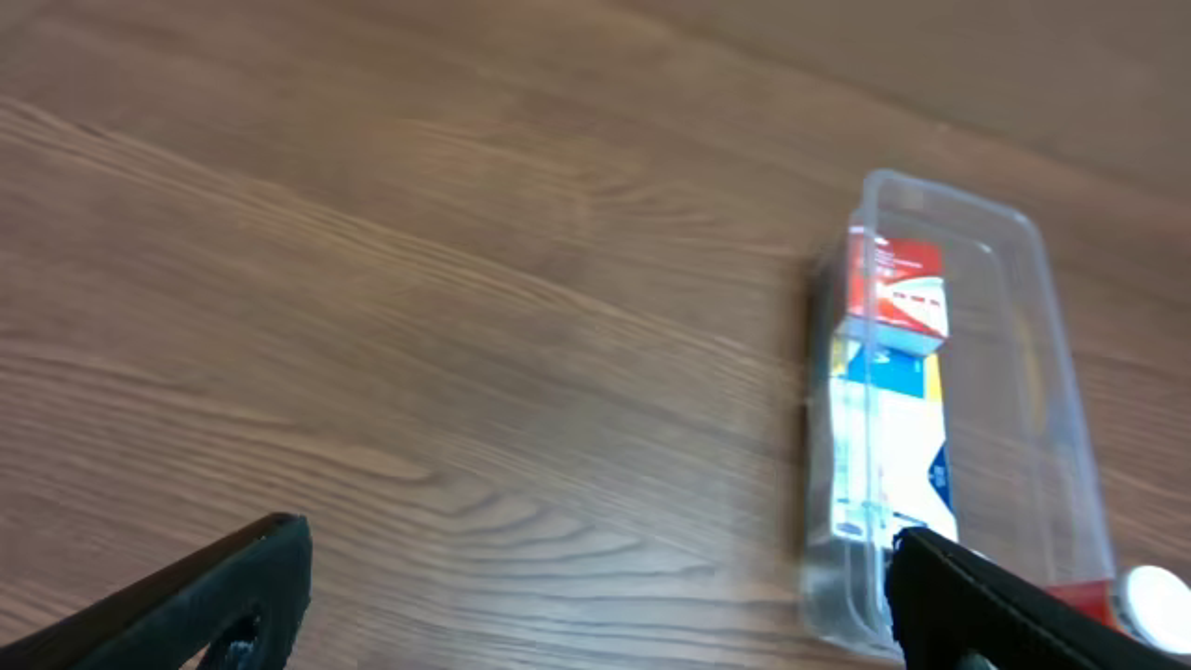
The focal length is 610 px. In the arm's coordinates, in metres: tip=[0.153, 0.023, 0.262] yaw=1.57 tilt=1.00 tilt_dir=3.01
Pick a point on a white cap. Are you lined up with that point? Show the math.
White cap: pixel (1156, 594)
Going straight down, the gripper lands at: (494, 647)
Error right in the image ≈ 0.274 m
Error up in the image ≈ 0.016 m
Image right, in the arm's axes = (cos(yaw), sin(yaw)) = (cos(1.57), sin(1.57)) = (0.001, 1.000)
Image up, in the arm's axes = (-sin(yaw), cos(yaw)) = (-1.000, 0.001)
Move = error right × image right + error up × image up = 0.274 × (0.001, 1.000) + 0.016 × (-1.000, 0.001) = (-0.016, 0.274) m
Goal = tip + move = (0.153, 0.023) + (-0.016, 0.274) = (0.137, 0.297) m
Distance to move = √((-0.016)² + 0.274²) = 0.274 m
Lined up (within 0.02 m)? 0.274 ≥ 0.02, so no
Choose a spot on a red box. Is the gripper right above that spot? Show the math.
Red box: pixel (907, 259)
Going straight down, the gripper lands at: (494, 647)
Error right in the image ≈ 0.271 m
Error up in the image ≈ 0.251 m
Image right, in the arm's axes = (cos(yaw), sin(yaw)) = (cos(1.57), sin(1.57)) = (0.001, 1.000)
Image up, in the arm's axes = (-sin(yaw), cos(yaw)) = (-1.000, 0.001)
Move = error right × image right + error up × image up = 0.271 × (0.001, 1.000) + 0.251 × (-1.000, 0.001) = (-0.251, 0.271) m
Goal = tip + move = (0.153, 0.023) + (-0.251, 0.271) = (-0.098, 0.294) m
Distance to move = √((-0.251)² + 0.271²) = 0.369 m
Lined up (within 0.02 m)? 0.369 ≥ 0.02, so no
